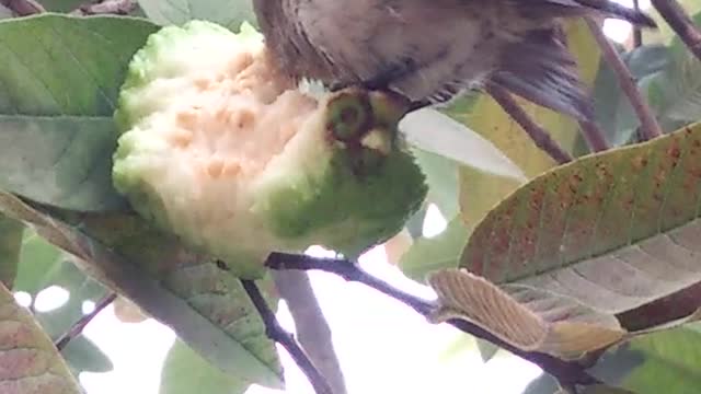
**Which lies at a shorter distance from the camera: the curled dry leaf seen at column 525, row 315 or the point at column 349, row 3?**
The curled dry leaf seen at column 525, row 315

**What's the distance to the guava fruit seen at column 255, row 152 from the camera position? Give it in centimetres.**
42.7 cm

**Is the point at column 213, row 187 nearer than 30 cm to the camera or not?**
No

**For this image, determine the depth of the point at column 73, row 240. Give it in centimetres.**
41.0 cm

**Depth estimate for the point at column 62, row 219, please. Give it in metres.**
0.413 m

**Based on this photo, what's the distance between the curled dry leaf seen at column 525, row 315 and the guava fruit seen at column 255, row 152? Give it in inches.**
3.2 in

